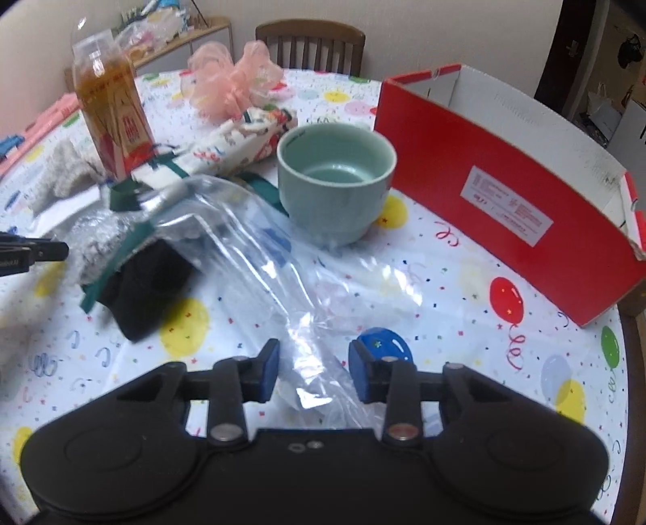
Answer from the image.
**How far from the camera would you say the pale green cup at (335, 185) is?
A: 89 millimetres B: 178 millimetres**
B: 178 millimetres

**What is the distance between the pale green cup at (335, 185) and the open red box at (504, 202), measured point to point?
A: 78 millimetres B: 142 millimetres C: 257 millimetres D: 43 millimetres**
B: 142 millimetres

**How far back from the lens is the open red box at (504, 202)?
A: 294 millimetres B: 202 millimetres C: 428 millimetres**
B: 202 millimetres

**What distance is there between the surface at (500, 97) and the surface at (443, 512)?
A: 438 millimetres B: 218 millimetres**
A: 438 millimetres

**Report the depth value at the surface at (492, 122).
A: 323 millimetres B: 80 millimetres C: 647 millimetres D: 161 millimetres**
A: 323 millimetres

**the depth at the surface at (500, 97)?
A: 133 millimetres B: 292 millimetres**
B: 292 millimetres

